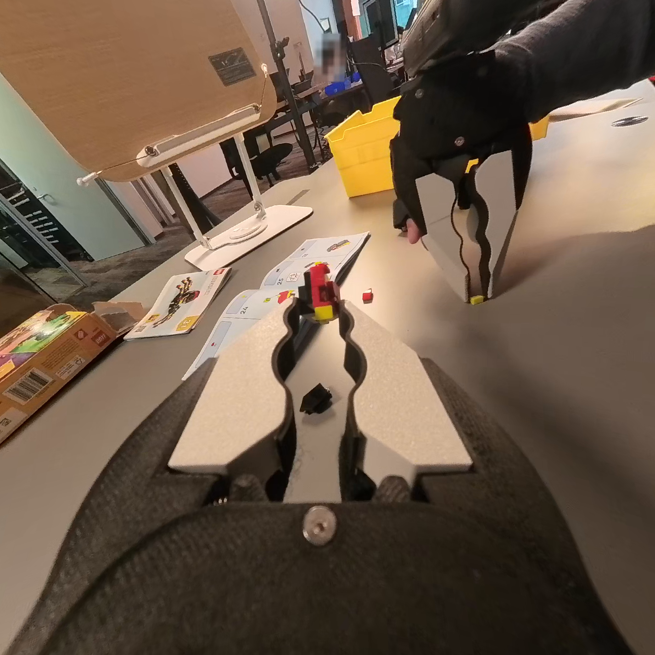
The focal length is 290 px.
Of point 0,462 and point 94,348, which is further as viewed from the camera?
point 94,348

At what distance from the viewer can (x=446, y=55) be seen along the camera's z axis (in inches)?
6.55

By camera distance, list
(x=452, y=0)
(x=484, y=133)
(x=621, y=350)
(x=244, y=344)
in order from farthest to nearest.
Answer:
1. (x=484, y=133)
2. (x=621, y=350)
3. (x=452, y=0)
4. (x=244, y=344)

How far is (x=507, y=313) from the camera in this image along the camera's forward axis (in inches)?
8.55

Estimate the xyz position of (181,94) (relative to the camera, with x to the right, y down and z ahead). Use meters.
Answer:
(-0.209, -0.328, 0.407)

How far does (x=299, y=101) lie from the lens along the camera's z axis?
2.472 metres

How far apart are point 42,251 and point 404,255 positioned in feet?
19.031

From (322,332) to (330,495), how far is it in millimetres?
137

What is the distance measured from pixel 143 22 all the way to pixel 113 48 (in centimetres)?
6.1

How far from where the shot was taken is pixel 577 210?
28.9 cm

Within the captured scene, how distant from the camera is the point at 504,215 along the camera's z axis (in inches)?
8.26

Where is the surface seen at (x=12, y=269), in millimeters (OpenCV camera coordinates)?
(-2201, -398, 1956)

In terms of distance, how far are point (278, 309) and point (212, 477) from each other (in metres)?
0.073

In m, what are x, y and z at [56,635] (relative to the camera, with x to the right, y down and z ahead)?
(-0.039, 0.044, 0.039)

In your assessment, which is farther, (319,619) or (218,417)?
(218,417)

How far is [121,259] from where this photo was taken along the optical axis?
145.54 inches

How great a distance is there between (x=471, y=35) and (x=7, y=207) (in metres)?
4.125

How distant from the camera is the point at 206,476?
6.1cm

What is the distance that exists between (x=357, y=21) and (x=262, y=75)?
6497 millimetres

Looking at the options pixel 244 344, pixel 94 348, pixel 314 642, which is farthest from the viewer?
pixel 94 348

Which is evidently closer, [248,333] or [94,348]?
[248,333]

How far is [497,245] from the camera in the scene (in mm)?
214

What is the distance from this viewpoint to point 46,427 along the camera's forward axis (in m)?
0.273
